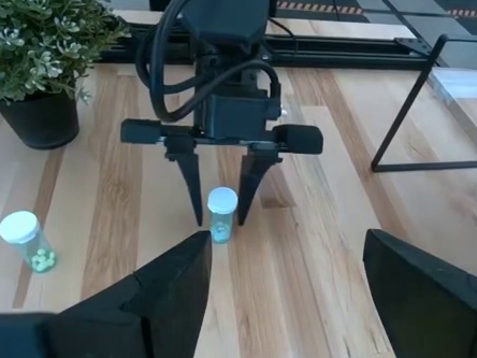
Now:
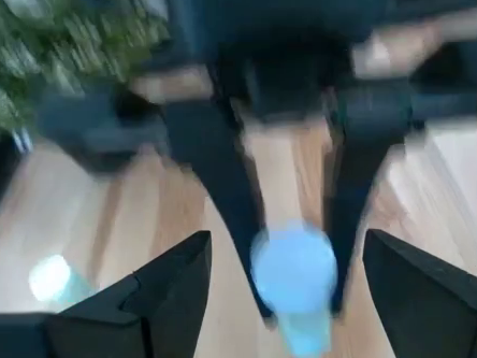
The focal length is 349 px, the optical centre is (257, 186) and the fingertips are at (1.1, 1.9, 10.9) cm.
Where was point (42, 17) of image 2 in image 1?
[34, 7]
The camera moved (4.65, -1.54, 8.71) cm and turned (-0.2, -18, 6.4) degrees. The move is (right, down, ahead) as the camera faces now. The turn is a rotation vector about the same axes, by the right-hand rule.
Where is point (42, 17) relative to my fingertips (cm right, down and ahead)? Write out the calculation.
Match in image 1: (34, 7)
Lens distortion: small
Without the rotation = (34, 7) rotated by (0.2, 18, -6.4) degrees = (151, 47)
Parallax in x = 151 - 42 = 109 px
Pixels from centre = 151 - 257 = -106 px
Depth = (focal length · move right - pixels from centre · move ahead) / parallax = (349 · 4.65 - (-106) · 8.71) / 109 = (1622.85 - (-923.26)) / 109 = 2546.11 / 109 = 23.4 cm
Right of the camera ≈ -14.6 cm
Down from the camera ≈ -11.4 cm
From the fingertips = (right, down, depth) - fingertips = (-14.6, -11.4, 23.4) - (1.1, 1.9, 10.9) = (-15.7, -13.3, 12.5) cm
Between the fingers? no
